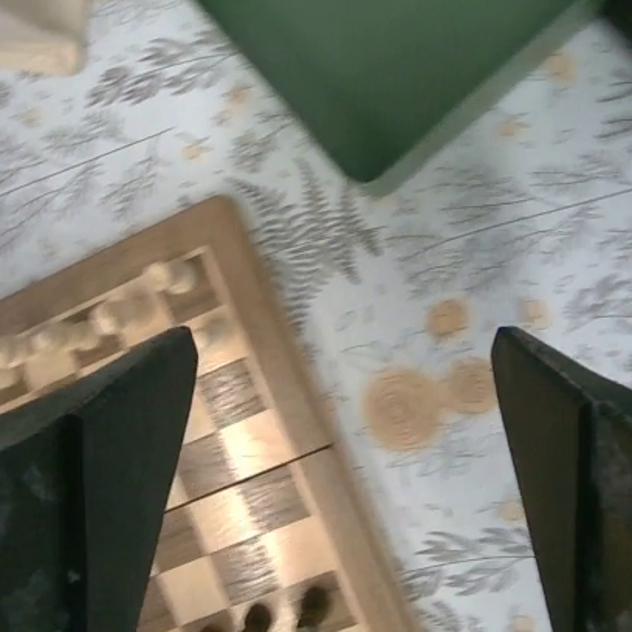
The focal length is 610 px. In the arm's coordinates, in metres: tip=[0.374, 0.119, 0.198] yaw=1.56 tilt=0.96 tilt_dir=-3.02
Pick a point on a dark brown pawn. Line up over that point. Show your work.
Dark brown pawn: at (315, 604)
Spot straight below the gripper: (408, 327)
Offset right in the image ≈ -0.047 m
Offset up in the image ≈ -0.139 m
Image right, in the arm's axes = (cos(yaw), sin(yaw)) = (cos(1.56), sin(1.56)) = (0.011, 1.000)
Image up, in the arm's axes = (-sin(yaw), cos(yaw)) = (-1.000, 0.011)
Move = offset right · image right + offset up · image up = -0.047 · (0.011, 1.000) + (-0.139) · (-1.000, 0.011) = (0.138, -0.049) m
Goal = tip + move = (0.374, 0.119) + (0.138, -0.049) = (0.512, 0.070) m
Distance to move = √(0.138² + (-0.049)²) = 0.146 m
Lined up before moving (within 0.02 m)? 0.146 ≥ 0.02, so no
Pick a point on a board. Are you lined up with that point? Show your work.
Board: at (270, 522)
Spot straight below the gripper: (408, 327)
Offset right in the image ≈ -0.071 m
Offset up in the image ≈ -0.101 m
Image right, in the arm's axes = (cos(yaw), sin(yaw)) = (cos(1.56), sin(1.56)) = (0.011, 1.000)
Image up, in the arm's axes = (-sin(yaw), cos(yaw)) = (-1.000, 0.011)
Move = offset right · image right + offset up · image up = -0.071 · (0.011, 1.000) + (-0.101) · (-1.000, 0.011) = (0.100, -0.072) m
Goal = tip + move = (0.374, 0.119) + (0.100, -0.072) = (0.474, 0.047) m
Distance to move = √(0.100² + (-0.072)²) = 0.123 m
Lined up (within 0.02 m)? 0.123 ≥ 0.02, so no
